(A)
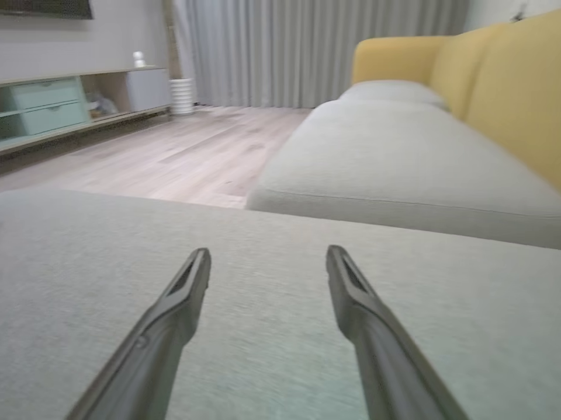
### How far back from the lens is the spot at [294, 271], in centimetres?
23.4

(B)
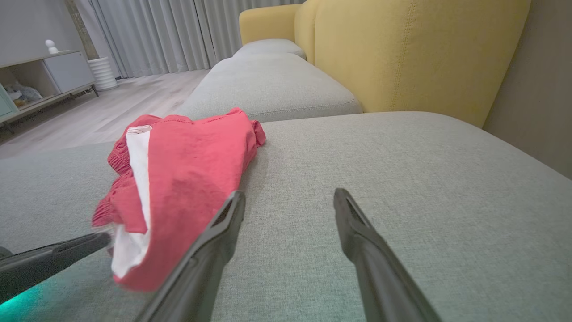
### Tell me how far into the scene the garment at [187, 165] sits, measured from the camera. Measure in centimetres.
20.7

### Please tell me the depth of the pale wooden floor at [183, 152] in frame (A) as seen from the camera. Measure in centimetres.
194.8

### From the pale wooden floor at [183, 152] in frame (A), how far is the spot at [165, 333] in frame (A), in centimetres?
202.4

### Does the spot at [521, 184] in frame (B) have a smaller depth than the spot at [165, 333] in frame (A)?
Nope.

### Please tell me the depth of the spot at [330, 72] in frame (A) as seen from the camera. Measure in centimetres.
335.5

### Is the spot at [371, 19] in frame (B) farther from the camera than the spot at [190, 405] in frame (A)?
Yep.

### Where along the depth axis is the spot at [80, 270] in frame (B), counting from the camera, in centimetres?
17.5

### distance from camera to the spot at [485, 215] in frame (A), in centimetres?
44.9

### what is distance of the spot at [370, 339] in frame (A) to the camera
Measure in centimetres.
6.9

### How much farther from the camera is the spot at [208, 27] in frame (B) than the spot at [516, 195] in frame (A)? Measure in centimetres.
260.0

